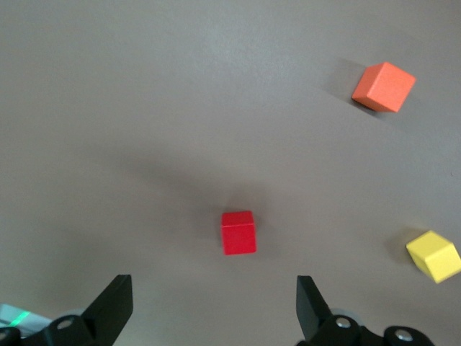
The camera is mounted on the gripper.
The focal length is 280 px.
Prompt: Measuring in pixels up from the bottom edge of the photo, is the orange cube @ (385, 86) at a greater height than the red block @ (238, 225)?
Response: yes

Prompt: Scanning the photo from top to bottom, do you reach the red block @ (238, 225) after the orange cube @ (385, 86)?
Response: yes

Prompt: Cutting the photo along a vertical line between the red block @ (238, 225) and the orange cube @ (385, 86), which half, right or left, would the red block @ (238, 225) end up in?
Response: left

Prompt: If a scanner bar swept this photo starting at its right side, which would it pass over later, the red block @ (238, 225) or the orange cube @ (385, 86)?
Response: the red block

